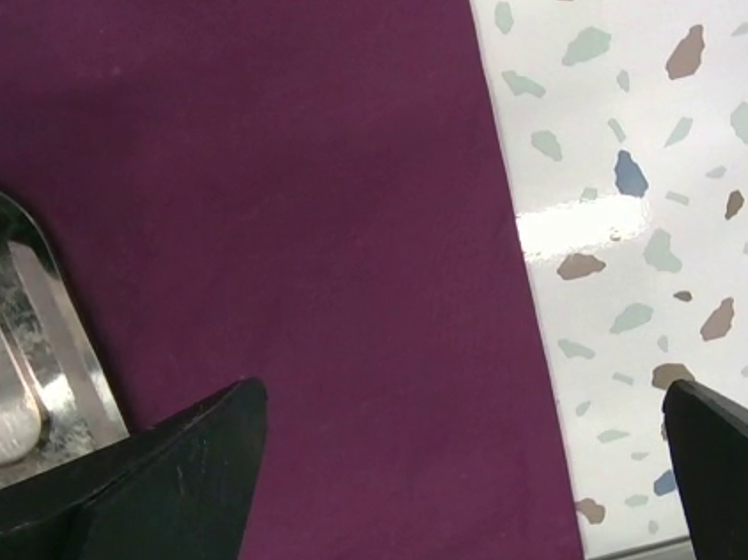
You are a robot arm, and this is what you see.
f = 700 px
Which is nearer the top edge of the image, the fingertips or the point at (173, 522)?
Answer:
The fingertips are nearer the top of the image than the point at (173, 522).
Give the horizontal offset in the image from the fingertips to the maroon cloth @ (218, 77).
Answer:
Close to 9.6 centimeters left.
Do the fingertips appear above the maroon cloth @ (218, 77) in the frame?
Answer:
No.
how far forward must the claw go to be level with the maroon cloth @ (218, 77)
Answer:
15.9 centimeters along the approach axis.
